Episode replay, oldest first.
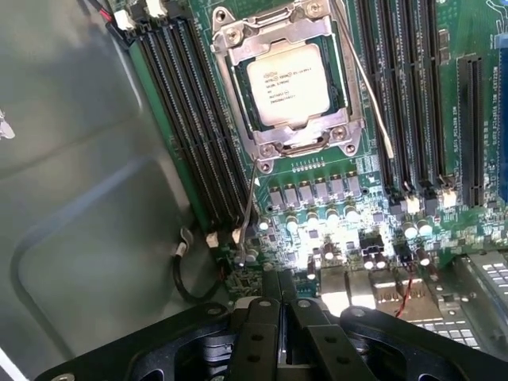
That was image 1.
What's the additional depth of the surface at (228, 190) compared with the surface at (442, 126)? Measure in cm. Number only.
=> 4.1
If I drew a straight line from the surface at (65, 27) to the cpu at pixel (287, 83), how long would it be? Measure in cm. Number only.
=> 11.7
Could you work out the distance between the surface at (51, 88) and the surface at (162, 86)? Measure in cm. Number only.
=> 7.1
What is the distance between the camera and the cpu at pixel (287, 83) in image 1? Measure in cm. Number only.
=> 18.2
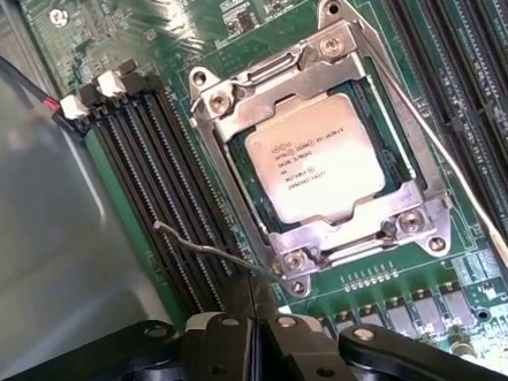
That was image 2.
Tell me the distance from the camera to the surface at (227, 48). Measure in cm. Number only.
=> 17.7
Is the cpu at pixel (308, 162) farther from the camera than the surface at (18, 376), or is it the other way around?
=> cpu at pixel (308, 162)
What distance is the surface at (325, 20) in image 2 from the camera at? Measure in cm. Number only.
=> 16.6
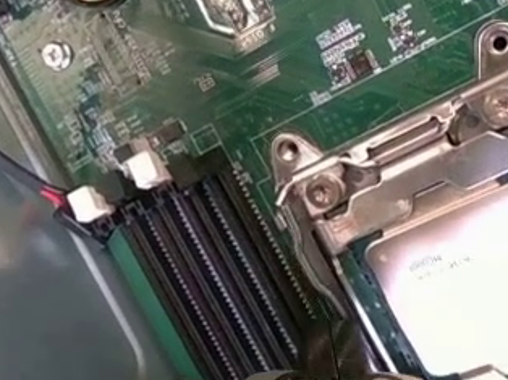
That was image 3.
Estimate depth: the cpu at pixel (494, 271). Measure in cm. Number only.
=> 14.7
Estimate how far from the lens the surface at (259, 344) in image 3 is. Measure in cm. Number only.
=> 17.8
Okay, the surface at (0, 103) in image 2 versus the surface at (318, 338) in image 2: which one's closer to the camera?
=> surface at (318, 338) in image 2
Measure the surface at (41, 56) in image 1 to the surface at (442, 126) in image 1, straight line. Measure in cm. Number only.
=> 21.2
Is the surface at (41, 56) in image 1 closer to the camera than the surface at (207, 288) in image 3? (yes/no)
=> Yes
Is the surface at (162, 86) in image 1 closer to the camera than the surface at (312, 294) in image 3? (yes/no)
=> No
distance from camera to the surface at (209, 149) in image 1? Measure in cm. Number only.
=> 21.3
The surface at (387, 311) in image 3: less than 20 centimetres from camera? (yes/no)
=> Yes
